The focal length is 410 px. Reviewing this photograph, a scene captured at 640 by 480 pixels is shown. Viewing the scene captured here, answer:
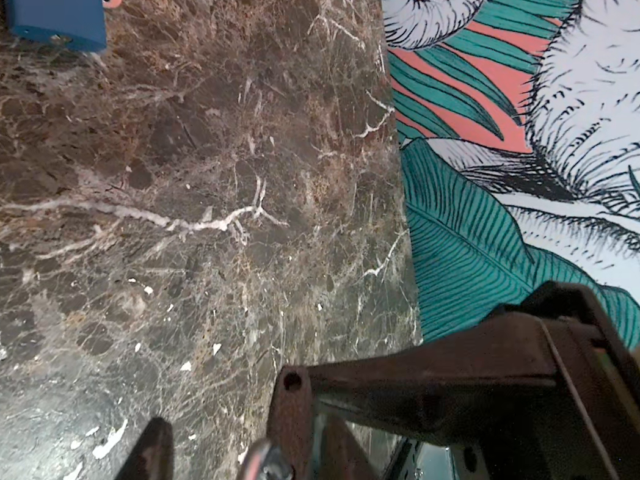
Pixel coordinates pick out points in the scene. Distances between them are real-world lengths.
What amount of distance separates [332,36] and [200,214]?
0.970ft

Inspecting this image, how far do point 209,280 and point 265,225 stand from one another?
0.08 metres

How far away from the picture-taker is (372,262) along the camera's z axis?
53.8 centimetres

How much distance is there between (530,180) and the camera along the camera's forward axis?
0.67 meters

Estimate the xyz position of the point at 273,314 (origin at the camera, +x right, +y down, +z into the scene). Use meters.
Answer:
(-0.040, 0.055, 0.336)

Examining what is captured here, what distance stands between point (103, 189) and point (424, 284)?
650mm

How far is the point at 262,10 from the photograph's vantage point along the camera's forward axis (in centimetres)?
33.5

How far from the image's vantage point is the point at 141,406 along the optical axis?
0.718ft

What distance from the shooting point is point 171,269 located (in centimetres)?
23.9

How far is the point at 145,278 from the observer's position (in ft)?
0.73

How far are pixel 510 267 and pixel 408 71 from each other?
334 mm

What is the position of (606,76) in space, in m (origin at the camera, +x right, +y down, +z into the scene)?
(0.369, -0.206, 0.604)

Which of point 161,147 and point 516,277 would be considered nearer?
point 161,147

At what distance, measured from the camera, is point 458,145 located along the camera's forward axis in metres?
0.70

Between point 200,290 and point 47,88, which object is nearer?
point 47,88

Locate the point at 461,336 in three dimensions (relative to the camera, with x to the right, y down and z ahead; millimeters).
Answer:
(42, 27, 141)

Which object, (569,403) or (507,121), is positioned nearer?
(569,403)

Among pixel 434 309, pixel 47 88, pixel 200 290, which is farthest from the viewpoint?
pixel 434 309

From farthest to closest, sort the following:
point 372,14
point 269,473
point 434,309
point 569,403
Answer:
point 434,309, point 372,14, point 569,403, point 269,473

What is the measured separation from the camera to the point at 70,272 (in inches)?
7.16

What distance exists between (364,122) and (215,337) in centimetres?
35.3

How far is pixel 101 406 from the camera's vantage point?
19.7 centimetres

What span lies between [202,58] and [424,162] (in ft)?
1.71
